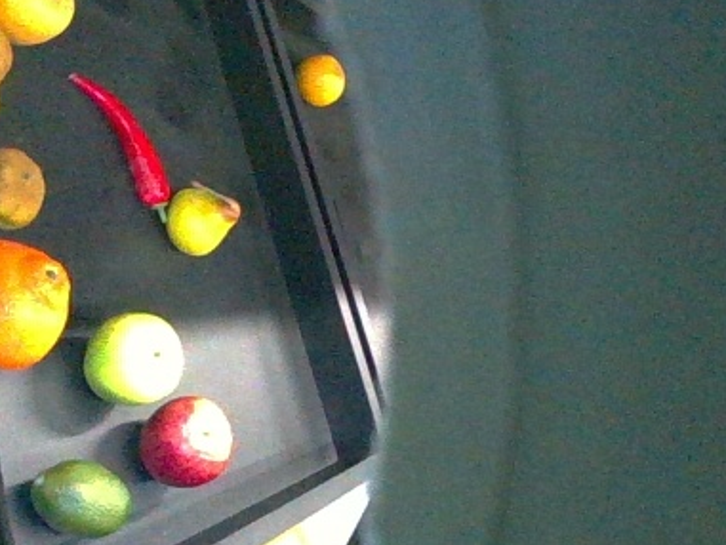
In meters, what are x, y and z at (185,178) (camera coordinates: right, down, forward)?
(-0.206, -0.109, 0.893)

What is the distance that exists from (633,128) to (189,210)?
736 millimetres

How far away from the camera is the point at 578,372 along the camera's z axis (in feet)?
0.330

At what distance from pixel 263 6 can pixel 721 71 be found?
3.618 ft

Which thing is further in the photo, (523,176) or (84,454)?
(84,454)

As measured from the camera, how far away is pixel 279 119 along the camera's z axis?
3.433 feet

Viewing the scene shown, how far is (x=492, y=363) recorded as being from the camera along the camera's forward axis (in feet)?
0.352

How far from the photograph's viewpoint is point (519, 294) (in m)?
0.103

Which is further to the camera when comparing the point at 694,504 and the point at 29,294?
the point at 29,294

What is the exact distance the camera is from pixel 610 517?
101 mm

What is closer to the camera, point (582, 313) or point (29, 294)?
point (582, 313)

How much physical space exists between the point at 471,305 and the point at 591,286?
18 mm

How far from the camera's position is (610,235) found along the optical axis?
96 mm

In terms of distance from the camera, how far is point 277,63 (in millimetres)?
1091

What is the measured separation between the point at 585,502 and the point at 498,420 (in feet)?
0.053

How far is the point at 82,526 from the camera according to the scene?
556 mm

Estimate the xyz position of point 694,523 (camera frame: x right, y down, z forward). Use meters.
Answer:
(0.044, 0.033, 0.098)

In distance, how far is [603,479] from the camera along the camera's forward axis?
0.101 m

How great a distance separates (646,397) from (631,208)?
25 millimetres

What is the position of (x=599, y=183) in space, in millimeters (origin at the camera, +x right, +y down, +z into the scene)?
(30, -11, 96)
